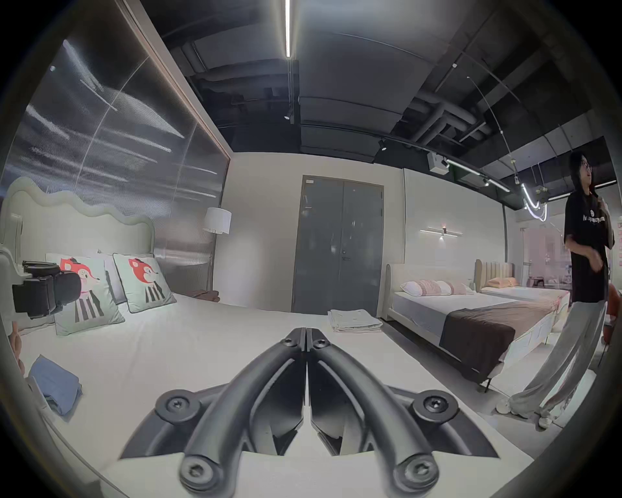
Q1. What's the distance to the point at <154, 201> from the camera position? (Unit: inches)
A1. 52.9 inches.

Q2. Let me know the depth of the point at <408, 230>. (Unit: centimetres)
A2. 298.7 centimetres.

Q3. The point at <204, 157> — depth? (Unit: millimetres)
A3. 2126 millimetres.

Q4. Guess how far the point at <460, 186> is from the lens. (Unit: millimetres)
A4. 3114 millimetres.

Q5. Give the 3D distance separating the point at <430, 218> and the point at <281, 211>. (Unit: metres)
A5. 2.777 metres.

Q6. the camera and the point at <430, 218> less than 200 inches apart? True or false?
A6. True.

